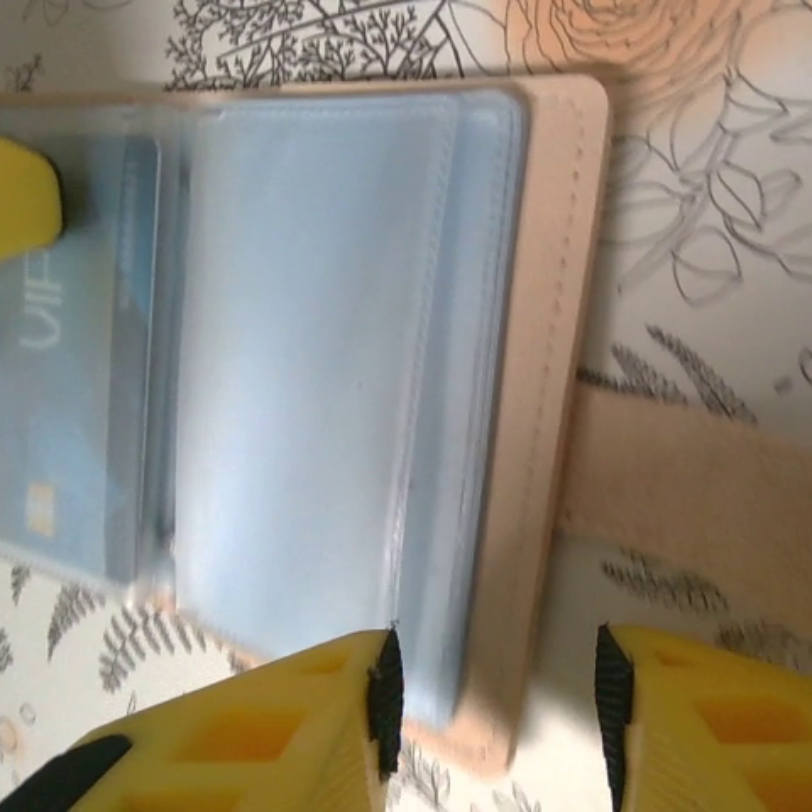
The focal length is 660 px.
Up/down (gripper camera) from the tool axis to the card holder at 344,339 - Up.
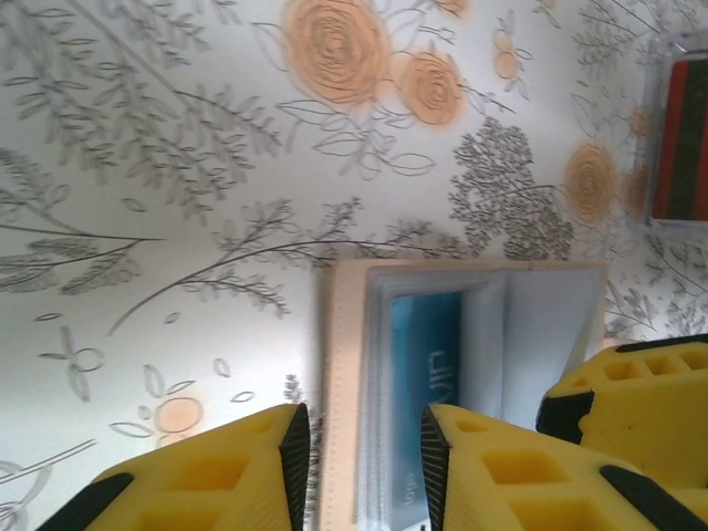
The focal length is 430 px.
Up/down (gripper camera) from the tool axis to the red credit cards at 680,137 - Up.
